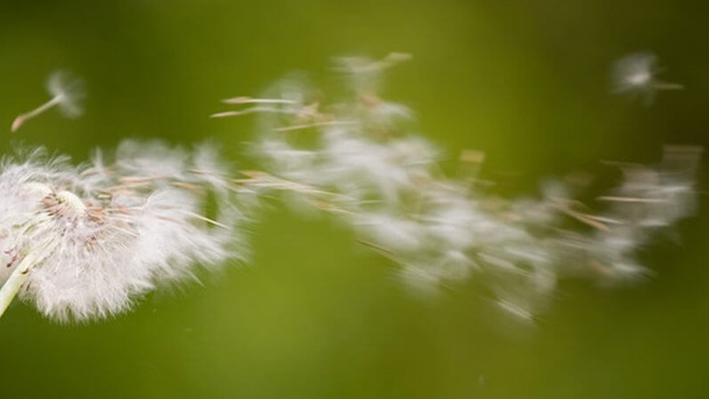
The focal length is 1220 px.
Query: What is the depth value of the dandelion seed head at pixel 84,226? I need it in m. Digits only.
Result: 0.166
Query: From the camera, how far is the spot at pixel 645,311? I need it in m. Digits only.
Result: 0.215
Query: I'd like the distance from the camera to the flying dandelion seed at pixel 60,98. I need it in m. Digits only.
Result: 0.215
